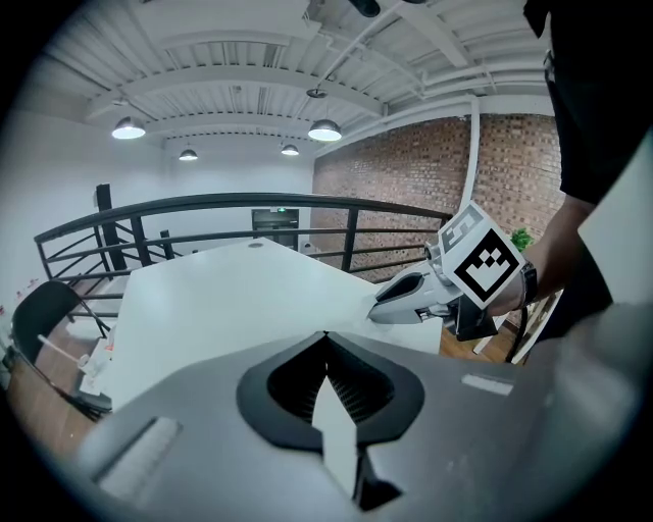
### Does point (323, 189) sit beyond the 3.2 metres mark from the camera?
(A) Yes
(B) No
A

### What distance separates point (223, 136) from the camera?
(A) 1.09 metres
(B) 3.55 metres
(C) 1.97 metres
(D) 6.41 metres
B

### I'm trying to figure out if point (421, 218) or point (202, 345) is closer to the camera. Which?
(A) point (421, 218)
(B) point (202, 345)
B

